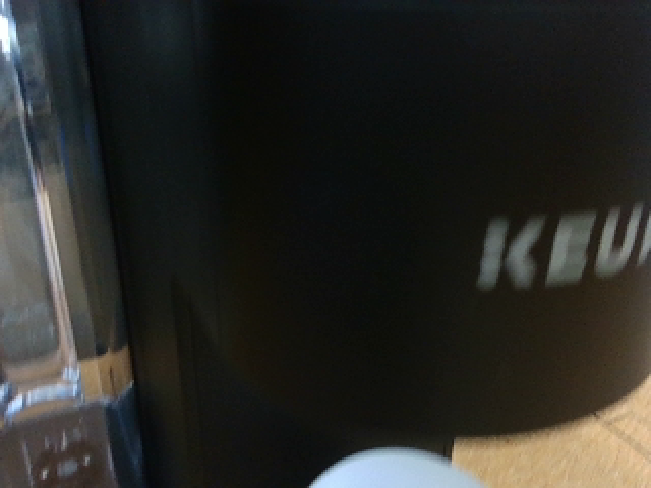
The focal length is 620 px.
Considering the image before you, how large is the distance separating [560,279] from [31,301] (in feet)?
0.536

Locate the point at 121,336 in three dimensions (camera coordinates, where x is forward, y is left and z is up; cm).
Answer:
(25.7, 8.8, -3.8)

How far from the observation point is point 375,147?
10.1 cm

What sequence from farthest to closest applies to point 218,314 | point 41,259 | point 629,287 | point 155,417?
point 155,417, point 41,259, point 218,314, point 629,287

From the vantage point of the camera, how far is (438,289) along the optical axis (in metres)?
0.110

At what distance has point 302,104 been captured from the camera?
103 mm

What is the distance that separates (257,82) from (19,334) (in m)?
0.141

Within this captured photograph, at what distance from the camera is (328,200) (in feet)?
0.357

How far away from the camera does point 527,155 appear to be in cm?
9.9

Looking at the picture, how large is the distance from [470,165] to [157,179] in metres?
0.106

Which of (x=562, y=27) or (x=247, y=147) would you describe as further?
(x=247, y=147)

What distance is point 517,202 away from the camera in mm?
102

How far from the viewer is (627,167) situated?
0.345 feet

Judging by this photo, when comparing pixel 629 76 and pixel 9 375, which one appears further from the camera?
pixel 9 375

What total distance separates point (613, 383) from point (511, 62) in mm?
72

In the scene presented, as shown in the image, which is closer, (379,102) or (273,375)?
(379,102)

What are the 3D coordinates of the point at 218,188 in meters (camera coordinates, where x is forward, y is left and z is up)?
(0.132, 0.025, 0.012)

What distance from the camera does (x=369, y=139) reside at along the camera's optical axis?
0.330 feet

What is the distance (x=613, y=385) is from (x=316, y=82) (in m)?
0.086

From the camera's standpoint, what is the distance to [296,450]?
9.45 inches

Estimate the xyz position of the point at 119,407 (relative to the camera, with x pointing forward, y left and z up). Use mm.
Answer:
(274, 95, -72)

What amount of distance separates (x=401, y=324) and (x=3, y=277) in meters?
0.139

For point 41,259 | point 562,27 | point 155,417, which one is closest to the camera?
point 562,27
